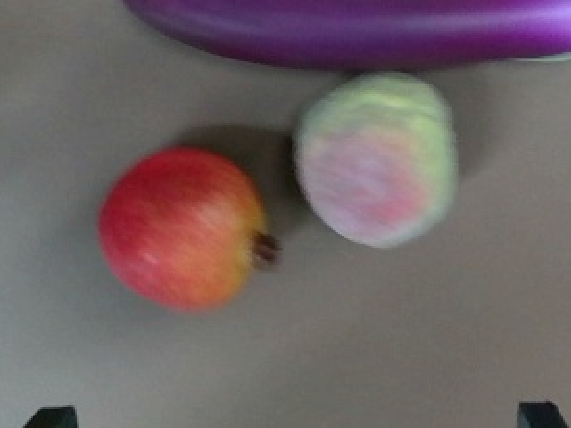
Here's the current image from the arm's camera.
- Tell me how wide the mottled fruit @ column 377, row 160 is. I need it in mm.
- 70 mm.
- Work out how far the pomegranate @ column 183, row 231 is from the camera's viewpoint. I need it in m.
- 0.335 m.
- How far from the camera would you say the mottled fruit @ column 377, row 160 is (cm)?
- 31.0 cm.
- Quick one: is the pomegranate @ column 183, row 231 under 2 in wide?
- Nope.
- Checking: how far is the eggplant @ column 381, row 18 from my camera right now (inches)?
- 12.3 in.
